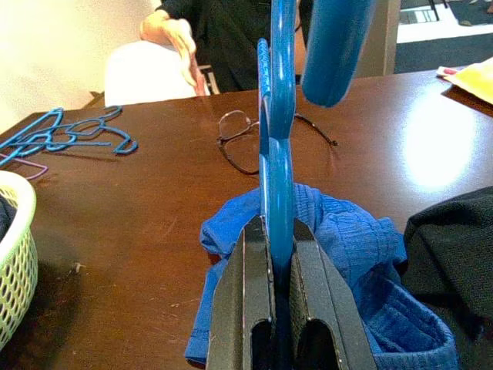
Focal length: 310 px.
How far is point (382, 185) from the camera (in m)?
0.35
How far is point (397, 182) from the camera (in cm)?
34.4
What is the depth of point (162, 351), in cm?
25.7
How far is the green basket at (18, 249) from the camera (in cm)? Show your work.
Actual span ≈ 15.5 cm
Opposite edges: (18, 175), (18, 324)
Span in pixels = 324 - 175 = 149 px
Distance = focal length × actual span / span in pixels = 310 × 15.5 / 149 = 32.2 cm
